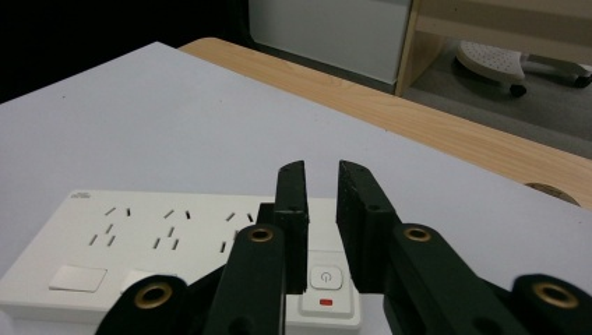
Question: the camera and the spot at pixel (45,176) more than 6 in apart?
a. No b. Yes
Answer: b

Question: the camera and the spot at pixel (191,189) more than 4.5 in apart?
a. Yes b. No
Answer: a

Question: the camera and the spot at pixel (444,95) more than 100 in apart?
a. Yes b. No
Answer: b

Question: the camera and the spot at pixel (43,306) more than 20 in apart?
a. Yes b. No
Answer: b

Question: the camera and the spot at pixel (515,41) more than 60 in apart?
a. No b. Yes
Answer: a

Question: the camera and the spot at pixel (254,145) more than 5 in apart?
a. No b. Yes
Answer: b

